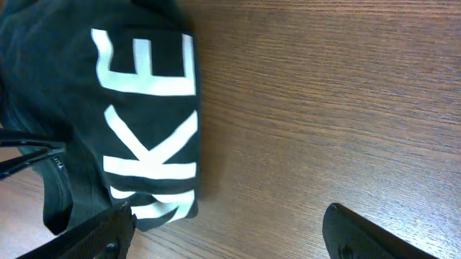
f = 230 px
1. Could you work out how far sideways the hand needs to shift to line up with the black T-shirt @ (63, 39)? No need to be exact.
15 centimeters to the left.
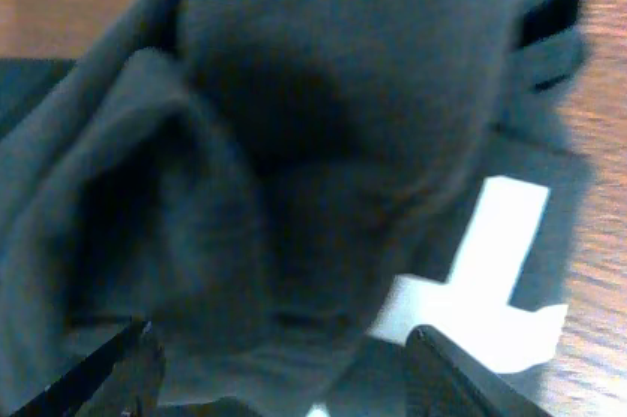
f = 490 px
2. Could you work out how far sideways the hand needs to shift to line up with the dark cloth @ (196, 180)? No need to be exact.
2 centimeters to the left.
